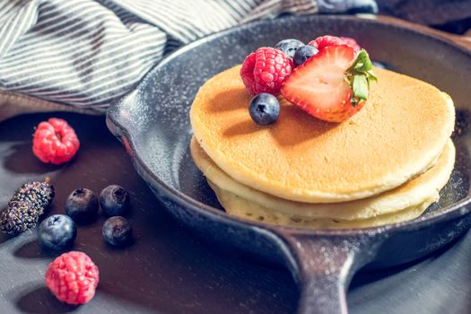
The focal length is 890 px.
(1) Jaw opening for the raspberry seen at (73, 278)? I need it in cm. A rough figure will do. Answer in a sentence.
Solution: The raspberry seen at (73, 278) is approximately 2cm in width.
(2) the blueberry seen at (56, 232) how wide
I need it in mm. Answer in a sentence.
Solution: Width-wise, the blueberry seen at (56, 232) comes in at 14mm.
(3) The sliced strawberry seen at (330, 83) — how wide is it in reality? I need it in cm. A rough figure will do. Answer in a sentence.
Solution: The width of the sliced strawberry seen at (330, 83) is 3cm.
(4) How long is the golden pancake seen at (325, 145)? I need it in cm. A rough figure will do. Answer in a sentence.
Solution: Taking its longest dimension, the golden pancake seen at (325, 145) measures about 10cm.
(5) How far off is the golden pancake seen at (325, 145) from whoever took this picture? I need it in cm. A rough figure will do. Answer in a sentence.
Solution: From the viewpoint of this photo, the golden pancake seen at (325, 145) is 35cm away.
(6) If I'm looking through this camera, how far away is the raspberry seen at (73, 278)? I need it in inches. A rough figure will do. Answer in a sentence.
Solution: The depth of the raspberry seen at (73, 278) is 13in.
